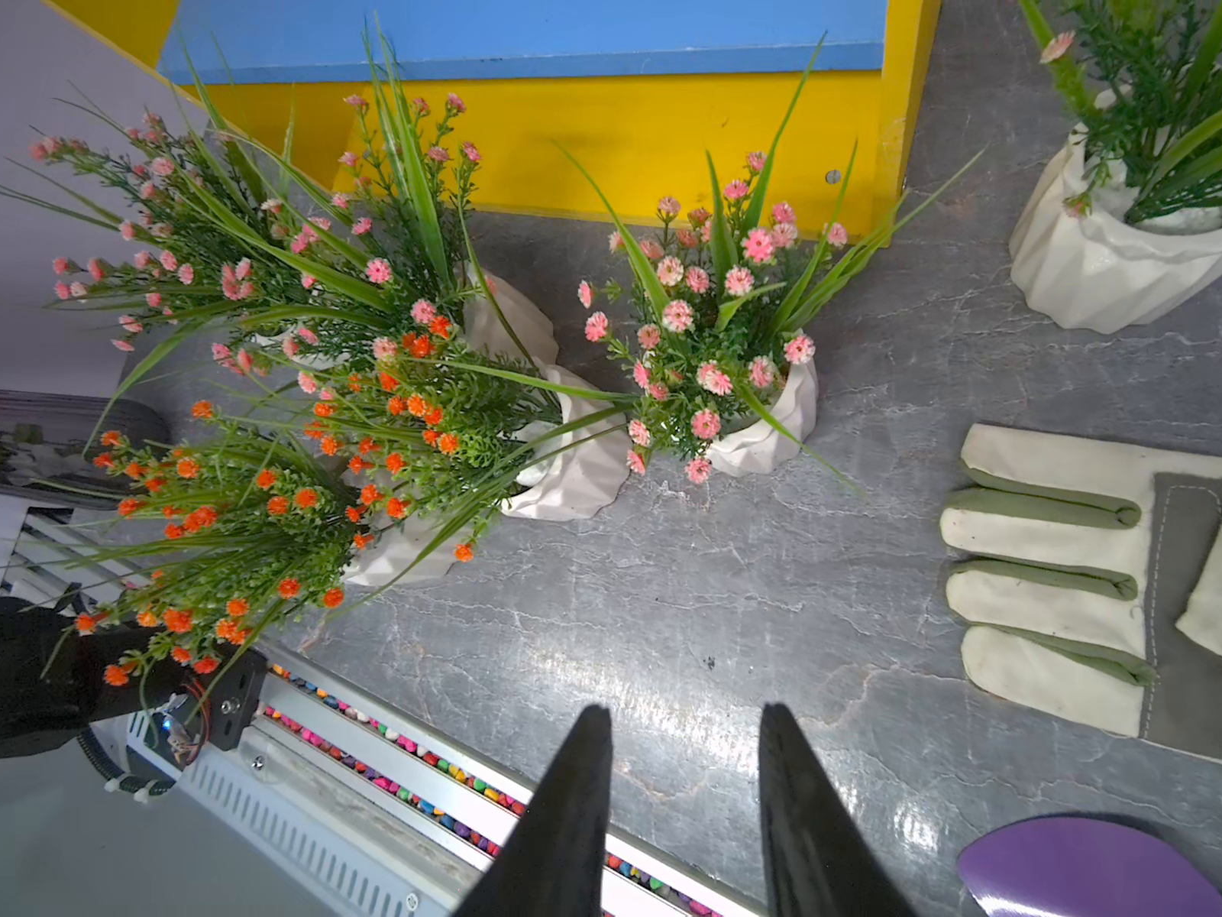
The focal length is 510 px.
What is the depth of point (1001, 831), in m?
0.259
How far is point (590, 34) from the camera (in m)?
0.237
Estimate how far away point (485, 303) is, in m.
0.318
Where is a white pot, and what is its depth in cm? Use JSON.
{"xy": [744, 453], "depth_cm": 26.3}
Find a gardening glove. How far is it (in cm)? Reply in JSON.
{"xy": [1166, 587], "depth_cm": 25.0}
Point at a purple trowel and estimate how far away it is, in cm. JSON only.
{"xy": [1049, 867], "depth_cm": 24.7}
